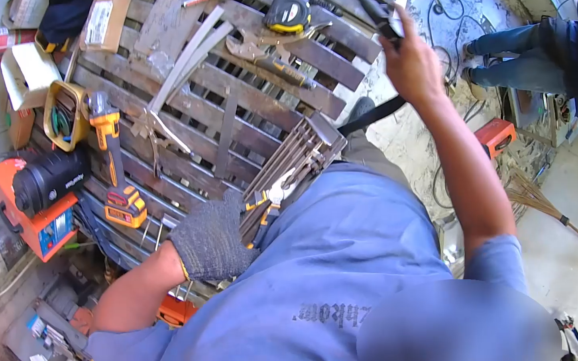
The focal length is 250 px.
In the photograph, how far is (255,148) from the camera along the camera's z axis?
1.794 ft

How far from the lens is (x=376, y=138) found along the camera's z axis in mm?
1399

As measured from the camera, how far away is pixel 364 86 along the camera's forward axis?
4.217ft

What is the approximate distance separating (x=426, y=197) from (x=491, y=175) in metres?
1.441

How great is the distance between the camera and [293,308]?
23.1 centimetres

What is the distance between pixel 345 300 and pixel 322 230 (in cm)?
9.8

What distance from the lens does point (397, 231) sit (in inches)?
11.31

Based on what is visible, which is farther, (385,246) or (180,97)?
(180,97)

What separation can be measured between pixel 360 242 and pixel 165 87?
514 millimetres

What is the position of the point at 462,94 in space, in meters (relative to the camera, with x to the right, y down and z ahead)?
(1.154, -0.579, 1.265)

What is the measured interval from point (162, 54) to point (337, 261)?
52.3 centimetres

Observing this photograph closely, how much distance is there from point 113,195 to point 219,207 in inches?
16.52

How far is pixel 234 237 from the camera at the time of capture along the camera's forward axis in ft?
1.039

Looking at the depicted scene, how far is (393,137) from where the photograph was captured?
1.410m

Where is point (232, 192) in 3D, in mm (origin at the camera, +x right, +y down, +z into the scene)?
(-83, 18, 356)

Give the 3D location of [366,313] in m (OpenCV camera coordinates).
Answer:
(0.076, 0.134, 0.210)

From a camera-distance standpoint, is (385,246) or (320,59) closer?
(385,246)

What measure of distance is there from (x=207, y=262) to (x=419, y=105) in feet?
1.223

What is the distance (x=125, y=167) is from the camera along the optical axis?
0.580m

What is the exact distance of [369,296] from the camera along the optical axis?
0.750ft
